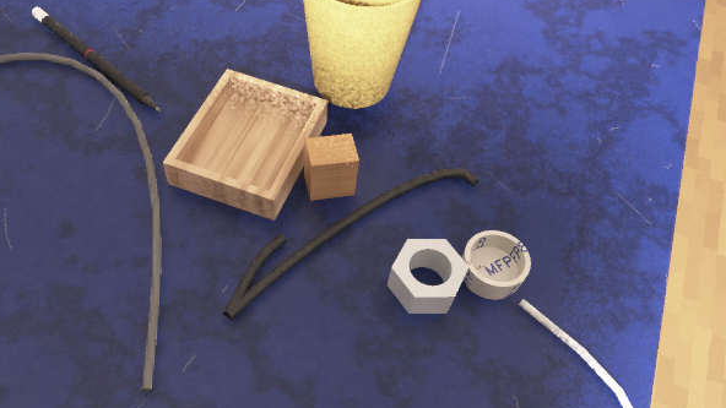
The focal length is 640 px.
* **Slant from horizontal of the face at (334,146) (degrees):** 0
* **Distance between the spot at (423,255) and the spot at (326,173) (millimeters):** 77
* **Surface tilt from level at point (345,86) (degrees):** 82
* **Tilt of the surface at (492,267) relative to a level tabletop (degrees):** 0
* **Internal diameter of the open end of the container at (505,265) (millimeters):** 33
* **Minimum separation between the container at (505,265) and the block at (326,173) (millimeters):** 79
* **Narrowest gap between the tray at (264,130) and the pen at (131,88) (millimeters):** 31
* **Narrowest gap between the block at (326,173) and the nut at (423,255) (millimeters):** 54
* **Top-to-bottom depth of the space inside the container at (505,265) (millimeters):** 12
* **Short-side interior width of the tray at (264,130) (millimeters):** 62
